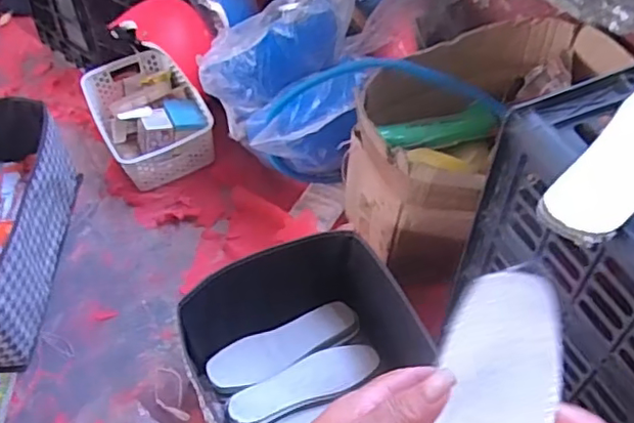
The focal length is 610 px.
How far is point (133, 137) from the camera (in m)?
1.170
